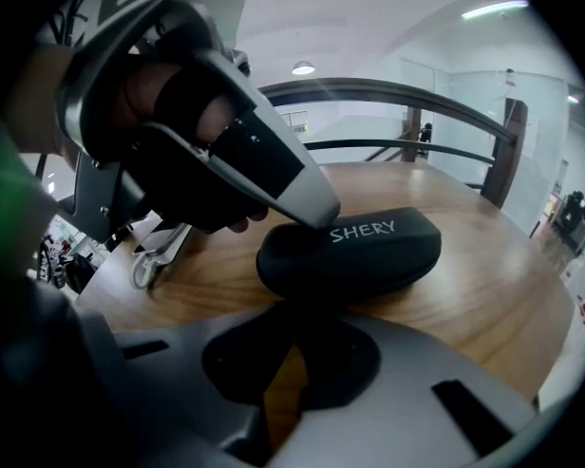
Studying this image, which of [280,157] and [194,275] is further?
[194,275]

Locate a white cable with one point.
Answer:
(150, 264)

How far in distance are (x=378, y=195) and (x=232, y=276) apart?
263 mm

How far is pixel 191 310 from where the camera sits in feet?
0.376

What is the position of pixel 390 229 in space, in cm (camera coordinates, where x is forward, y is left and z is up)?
(8.5, -6.5, 0.3)

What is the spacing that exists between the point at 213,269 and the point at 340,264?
0.144 meters

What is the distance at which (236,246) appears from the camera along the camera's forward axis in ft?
0.595

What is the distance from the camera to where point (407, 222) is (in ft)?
0.284

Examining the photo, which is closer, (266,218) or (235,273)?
(235,273)

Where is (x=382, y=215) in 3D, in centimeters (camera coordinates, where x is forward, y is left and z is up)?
(9.6, -6.6, 1.4)

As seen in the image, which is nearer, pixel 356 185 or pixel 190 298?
pixel 190 298

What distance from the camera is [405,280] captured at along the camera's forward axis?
80 mm

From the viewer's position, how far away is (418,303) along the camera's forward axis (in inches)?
3.51

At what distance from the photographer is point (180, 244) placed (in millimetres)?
196

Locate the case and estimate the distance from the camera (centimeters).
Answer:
[367, 252], 8.0 centimeters

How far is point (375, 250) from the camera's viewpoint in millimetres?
80

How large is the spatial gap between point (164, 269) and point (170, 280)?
34mm

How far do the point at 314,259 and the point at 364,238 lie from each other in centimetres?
3.3

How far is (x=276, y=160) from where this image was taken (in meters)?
0.064
